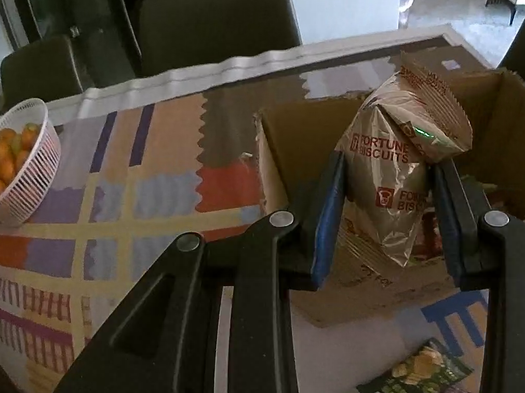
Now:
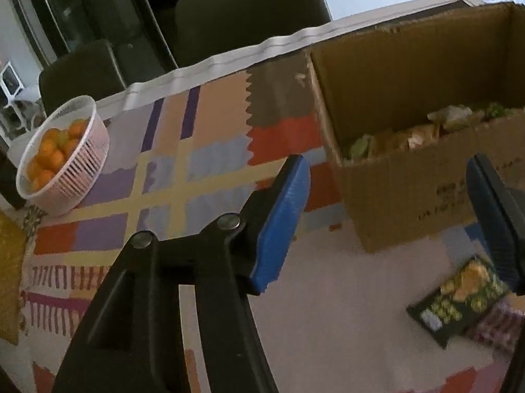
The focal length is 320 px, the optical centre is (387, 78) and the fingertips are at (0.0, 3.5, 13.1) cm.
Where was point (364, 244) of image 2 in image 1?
[310, 317]
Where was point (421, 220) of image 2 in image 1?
[374, 297]
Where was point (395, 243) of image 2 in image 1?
[344, 320]
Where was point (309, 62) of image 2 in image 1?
[259, 121]
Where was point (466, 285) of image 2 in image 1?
[419, 371]
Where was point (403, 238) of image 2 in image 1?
[353, 315]
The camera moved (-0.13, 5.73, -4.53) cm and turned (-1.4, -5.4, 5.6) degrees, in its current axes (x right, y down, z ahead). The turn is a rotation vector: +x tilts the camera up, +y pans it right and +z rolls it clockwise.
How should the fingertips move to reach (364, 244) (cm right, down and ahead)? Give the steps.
Match in image 1: (310, 317)
Lens distortion: too large to triangulate
Depth ≈ 26.2 cm
Right of the camera ≈ -2.1 cm
Down from the camera ≈ 15.1 cm
From the fingertips = (right, down, depth) - fingertips = (-2.1, 15.1, 26.2) - (0.0, 3.5, 13.1) = (-2.1, 11.6, 13.1) cm
Between the fingers? no
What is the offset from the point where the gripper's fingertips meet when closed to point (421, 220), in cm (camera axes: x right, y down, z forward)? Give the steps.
Match in image 1: (374, 297)
Lens distortion: too large to triangulate
Depth ≈ 25.8 cm
Right of the camera ≈ 2.9 cm
Down from the camera ≈ 12.4 cm
From the fingertips = (right, down, depth) - fingertips = (2.9, 12.4, 25.8) - (0.0, 3.5, 13.1) = (2.9, 8.9, 12.7) cm
Between the fingers? no
